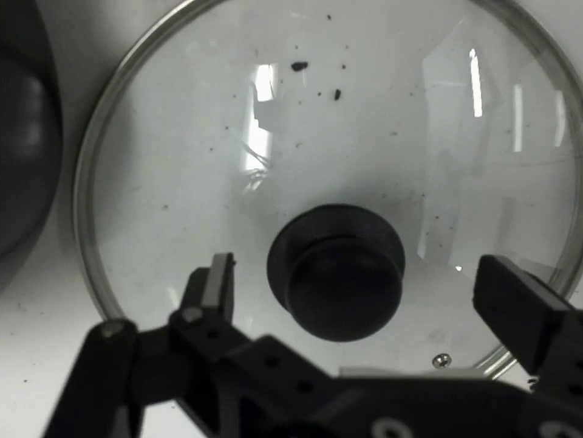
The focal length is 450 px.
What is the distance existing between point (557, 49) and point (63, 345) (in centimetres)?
28.8

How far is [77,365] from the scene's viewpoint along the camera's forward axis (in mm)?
94

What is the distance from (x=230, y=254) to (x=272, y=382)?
0.071 meters

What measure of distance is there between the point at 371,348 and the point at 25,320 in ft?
0.639

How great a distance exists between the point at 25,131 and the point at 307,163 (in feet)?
0.386

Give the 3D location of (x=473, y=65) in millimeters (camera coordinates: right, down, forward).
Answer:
(78, -66, 197)

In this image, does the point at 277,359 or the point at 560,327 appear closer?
the point at 277,359

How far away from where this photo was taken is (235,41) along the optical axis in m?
0.191

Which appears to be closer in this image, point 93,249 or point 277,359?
point 277,359

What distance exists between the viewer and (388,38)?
0.192 meters

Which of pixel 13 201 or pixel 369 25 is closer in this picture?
pixel 13 201

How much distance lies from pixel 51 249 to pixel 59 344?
6.1 centimetres

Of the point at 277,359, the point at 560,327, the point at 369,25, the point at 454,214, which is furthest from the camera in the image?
the point at 454,214

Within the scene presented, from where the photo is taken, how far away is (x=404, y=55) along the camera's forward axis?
19.5 cm

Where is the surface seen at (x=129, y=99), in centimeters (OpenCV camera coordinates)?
(-7.4, -5.4, 19.9)

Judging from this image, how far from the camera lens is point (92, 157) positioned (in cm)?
20.8

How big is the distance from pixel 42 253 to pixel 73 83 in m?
0.091

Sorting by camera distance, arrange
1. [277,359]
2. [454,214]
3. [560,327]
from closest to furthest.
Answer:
1. [277,359]
2. [560,327]
3. [454,214]

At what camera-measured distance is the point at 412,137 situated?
0.208 meters

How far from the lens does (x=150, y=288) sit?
9.27 inches

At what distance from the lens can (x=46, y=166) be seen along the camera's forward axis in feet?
0.522

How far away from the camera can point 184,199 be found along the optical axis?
217 millimetres

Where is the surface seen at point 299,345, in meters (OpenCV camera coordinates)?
(0.004, 0.070, 0.249)
